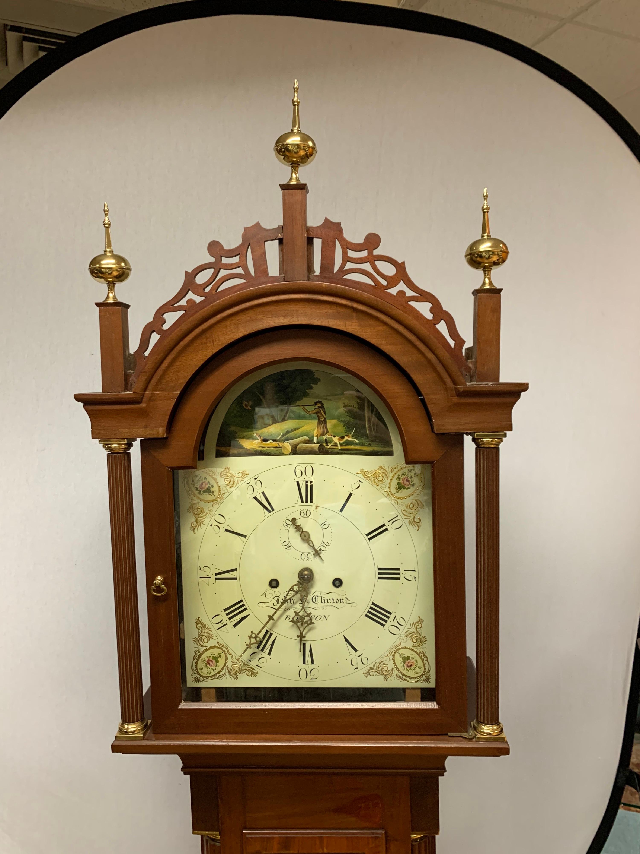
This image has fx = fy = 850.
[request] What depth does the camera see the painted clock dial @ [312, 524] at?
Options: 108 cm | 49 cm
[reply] 108 cm
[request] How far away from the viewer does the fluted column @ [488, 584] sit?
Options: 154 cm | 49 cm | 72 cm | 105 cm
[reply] 105 cm
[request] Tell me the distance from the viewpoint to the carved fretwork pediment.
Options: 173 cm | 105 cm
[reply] 105 cm
